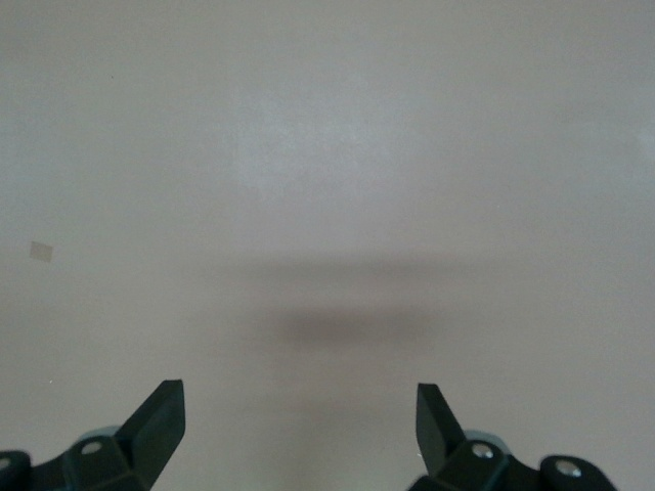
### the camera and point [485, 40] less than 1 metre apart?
Yes.

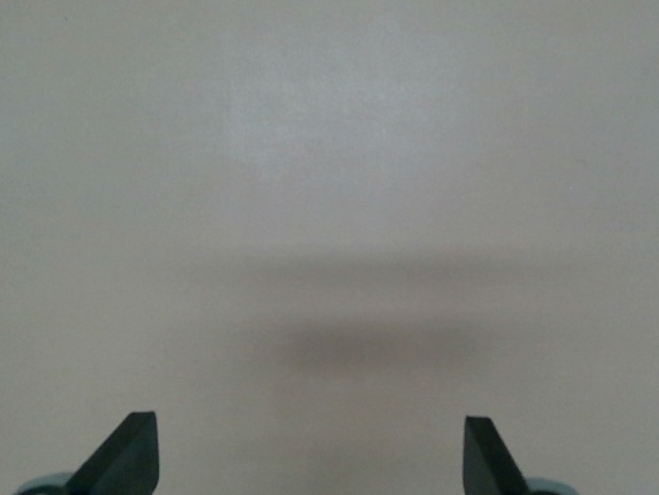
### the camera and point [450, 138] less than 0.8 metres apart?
Yes.

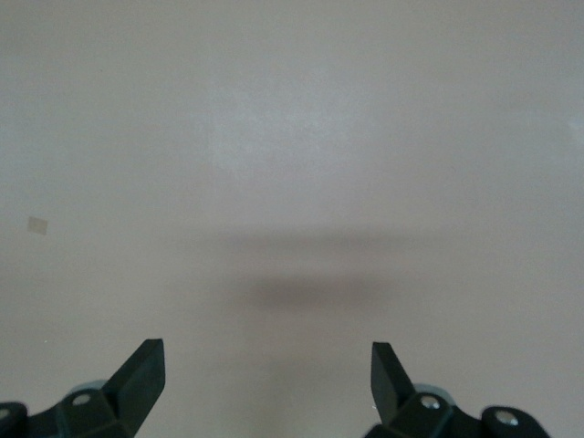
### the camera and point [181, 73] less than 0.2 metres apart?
No.

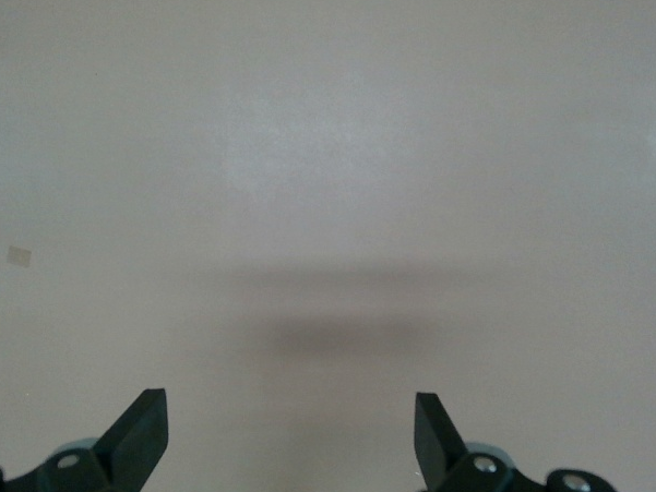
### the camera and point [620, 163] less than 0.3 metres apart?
No.

